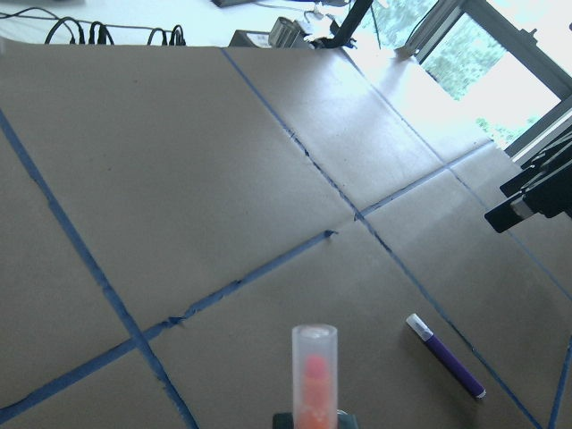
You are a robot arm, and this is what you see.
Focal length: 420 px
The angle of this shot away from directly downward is 57 degrees.
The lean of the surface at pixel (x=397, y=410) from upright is 90 degrees.
